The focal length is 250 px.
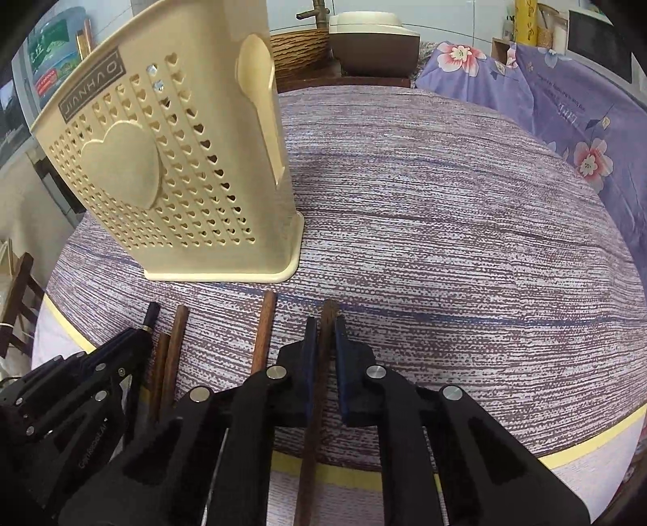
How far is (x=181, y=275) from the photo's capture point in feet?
0.516

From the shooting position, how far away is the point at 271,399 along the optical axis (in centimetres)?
6.6

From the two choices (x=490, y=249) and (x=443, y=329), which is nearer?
(x=443, y=329)

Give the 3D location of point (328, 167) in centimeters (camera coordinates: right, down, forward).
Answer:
(0.3, -8.7, 22.1)

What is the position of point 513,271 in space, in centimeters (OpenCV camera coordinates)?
(13.0, 0.7, 13.5)

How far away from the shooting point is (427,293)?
0.445ft

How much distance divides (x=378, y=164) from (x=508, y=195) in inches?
5.06

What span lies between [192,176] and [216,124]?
2.9cm

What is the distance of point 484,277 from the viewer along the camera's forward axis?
0.136 m

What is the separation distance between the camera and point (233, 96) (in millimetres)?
66

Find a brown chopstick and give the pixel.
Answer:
[328, 314]

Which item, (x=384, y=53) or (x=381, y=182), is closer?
(x=381, y=182)

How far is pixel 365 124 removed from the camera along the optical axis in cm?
27.6

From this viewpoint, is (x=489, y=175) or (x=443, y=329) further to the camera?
(x=489, y=175)

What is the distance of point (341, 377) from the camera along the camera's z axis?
77 millimetres

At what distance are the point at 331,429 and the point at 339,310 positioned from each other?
0.064 metres

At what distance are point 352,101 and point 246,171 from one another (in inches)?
13.46

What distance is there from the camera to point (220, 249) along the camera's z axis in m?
0.131
